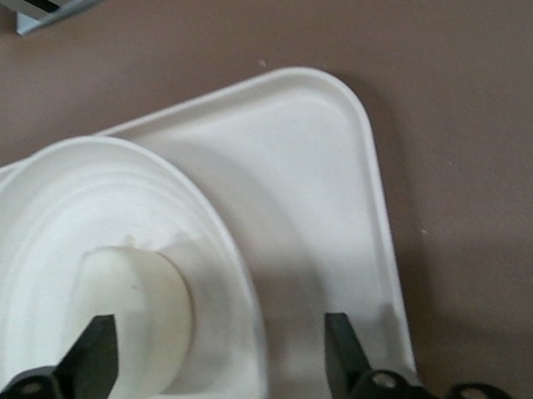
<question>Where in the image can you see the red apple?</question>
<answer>I'd need a view that shows the red apple, and this one doesn't.</answer>
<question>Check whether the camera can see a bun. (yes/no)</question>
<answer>yes</answer>
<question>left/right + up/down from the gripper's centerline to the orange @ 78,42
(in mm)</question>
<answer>No orange in view, so I can't say.</answer>
